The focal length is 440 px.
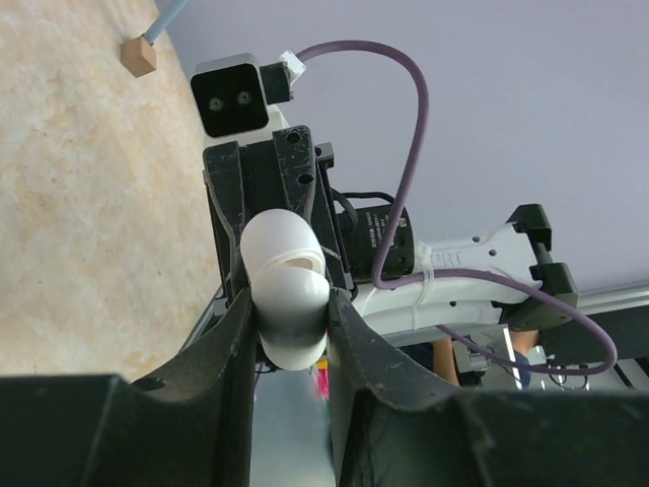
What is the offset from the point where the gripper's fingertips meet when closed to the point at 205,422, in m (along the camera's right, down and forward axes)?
(-0.004, 0.003, -0.095)

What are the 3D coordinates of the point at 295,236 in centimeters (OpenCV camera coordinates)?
(-0.9, -0.2, 13.2)

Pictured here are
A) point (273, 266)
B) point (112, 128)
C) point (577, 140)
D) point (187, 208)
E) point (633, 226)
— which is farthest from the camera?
point (633, 226)

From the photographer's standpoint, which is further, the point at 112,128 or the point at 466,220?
the point at 466,220

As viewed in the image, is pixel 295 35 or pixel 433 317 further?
pixel 295 35

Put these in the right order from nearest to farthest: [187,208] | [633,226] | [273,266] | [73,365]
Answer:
[273,266] < [73,365] < [187,208] < [633,226]

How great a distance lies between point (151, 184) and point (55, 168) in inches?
5.67

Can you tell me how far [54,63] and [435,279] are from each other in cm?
40.9

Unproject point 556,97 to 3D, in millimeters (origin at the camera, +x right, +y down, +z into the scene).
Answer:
(346, -218, 678)

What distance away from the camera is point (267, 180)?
0.798 ft

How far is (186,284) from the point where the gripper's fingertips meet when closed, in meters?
0.417

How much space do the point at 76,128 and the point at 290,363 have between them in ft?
1.263

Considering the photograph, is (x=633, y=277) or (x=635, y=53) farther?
(x=633, y=277)

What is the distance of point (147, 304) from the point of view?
449 millimetres

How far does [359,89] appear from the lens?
2.303ft

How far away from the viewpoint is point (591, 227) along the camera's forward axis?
76.7 cm

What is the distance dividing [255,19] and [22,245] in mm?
508

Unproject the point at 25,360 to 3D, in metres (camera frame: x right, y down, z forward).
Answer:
(-0.216, 0.085, 0.300)

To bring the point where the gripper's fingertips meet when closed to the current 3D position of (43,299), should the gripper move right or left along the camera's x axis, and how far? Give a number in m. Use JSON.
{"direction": "left", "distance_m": 0.210}

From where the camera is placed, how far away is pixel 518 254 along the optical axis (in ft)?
1.324

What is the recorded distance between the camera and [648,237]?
2.514ft

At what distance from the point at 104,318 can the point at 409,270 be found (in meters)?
0.273

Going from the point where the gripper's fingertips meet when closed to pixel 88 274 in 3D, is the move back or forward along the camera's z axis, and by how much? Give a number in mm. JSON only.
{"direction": "forward", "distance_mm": 230}

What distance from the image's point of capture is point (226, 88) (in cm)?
26.0

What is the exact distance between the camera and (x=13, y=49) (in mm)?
353

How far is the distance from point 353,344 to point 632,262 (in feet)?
2.847

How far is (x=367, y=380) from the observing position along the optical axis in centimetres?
7.5
